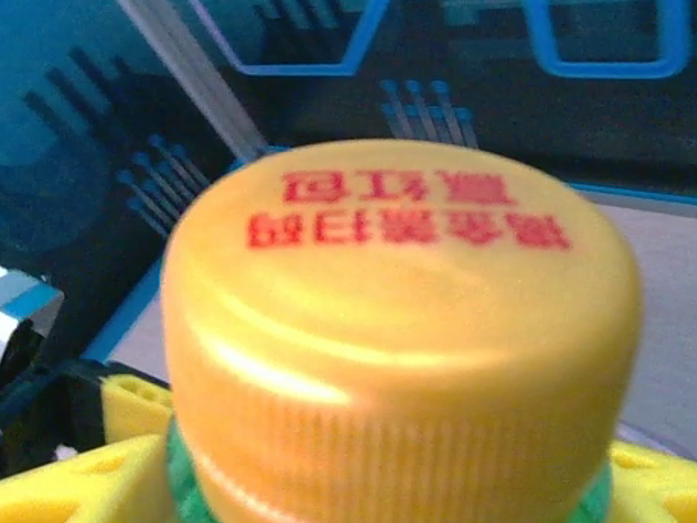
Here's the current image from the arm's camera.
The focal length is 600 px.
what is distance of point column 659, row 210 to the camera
61.0 cm
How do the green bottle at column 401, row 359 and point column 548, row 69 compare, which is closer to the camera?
the green bottle at column 401, row 359
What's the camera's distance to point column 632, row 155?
61.5 cm
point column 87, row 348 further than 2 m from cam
nope
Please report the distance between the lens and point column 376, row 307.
5.2 cm
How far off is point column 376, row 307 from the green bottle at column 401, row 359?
0.6 cm
